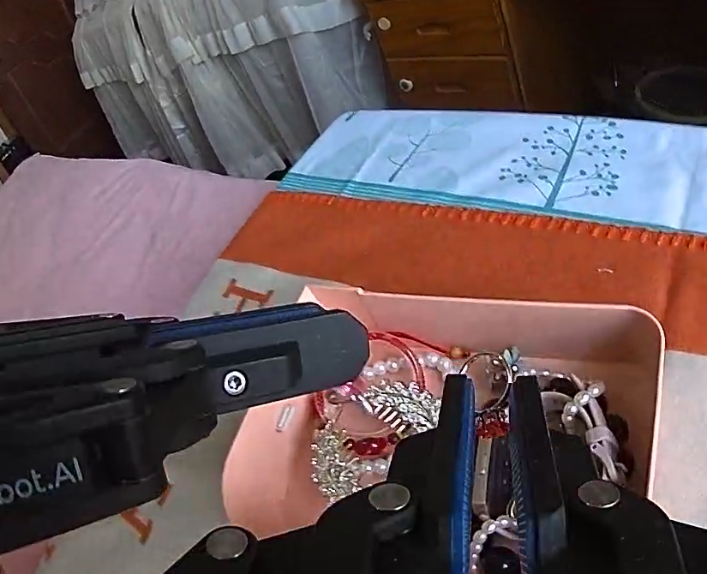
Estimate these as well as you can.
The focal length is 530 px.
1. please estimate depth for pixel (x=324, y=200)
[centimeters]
approximately 40.1 cm
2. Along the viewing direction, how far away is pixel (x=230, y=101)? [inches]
approximately 58.2 in
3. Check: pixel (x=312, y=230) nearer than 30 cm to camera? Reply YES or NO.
NO
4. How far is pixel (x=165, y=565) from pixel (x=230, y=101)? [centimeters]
approximately 142.6 cm
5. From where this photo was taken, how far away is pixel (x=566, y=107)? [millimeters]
approximately 1115 mm
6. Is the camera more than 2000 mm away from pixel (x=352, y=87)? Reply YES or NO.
NO
